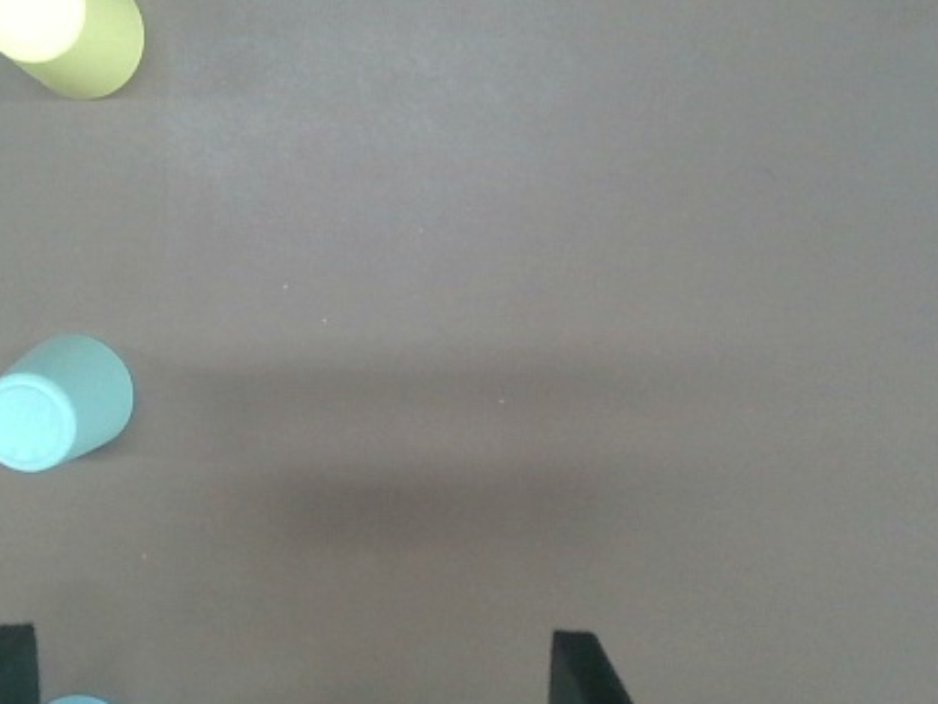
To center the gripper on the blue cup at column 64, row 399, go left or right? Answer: left
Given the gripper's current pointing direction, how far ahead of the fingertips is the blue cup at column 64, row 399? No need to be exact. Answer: about 12 inches
